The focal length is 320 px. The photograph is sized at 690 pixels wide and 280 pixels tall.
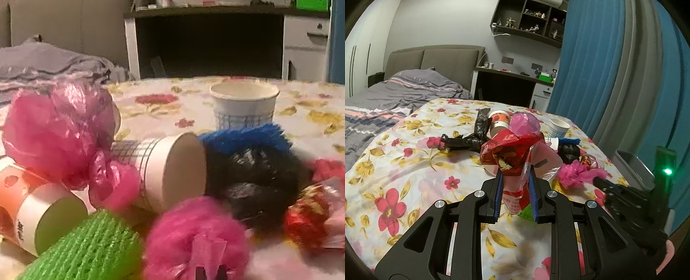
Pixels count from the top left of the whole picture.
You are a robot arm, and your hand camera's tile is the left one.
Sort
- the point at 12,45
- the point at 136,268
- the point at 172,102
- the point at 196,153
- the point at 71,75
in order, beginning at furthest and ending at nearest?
the point at 12,45
the point at 71,75
the point at 172,102
the point at 196,153
the point at 136,268

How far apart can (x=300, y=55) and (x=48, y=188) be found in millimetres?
1366

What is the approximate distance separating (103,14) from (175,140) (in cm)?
168.1

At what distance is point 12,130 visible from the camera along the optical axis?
20.9cm

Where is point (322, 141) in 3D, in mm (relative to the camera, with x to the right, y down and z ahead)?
(186, -3, 366)

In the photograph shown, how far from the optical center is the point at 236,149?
0.823 ft

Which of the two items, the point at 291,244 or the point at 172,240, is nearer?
the point at 172,240

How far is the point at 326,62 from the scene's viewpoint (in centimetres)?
129.5

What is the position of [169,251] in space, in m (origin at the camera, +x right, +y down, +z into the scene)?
(-0.002, 0.052, 0.141)

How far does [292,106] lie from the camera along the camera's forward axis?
1.612ft

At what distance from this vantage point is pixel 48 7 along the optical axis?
177.0cm

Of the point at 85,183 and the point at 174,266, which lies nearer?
the point at 174,266

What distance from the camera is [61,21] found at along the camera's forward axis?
1751 mm

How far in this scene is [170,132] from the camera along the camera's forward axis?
0.420 metres

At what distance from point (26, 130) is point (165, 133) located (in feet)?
0.765

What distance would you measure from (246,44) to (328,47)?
40.6cm

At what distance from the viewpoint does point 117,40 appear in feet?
5.567

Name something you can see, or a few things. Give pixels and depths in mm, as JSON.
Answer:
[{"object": "black bag", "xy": [258, 179], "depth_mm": 226}, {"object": "small pink plastic wad", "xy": [196, 243], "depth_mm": 138}, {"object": "orange cup", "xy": [28, 207], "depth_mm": 200}, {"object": "big pink bag", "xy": [63, 131], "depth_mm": 215}, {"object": "upright paper cup", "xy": [245, 110], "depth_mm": 291}]
